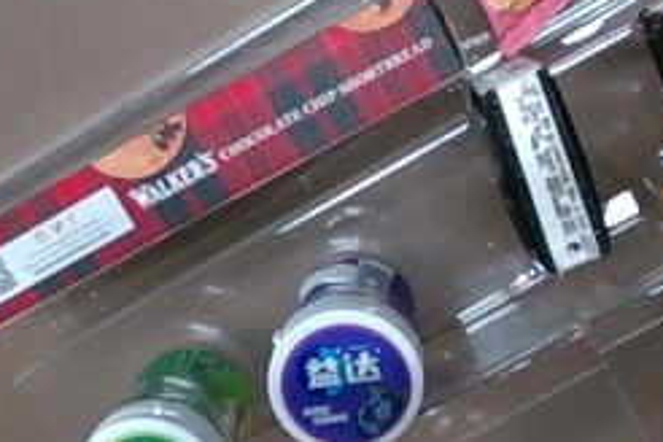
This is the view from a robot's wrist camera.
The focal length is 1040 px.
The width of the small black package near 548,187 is 30 millimetres.
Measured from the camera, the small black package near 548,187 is 371 millimetres away.
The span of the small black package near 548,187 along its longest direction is 77 millimetres.
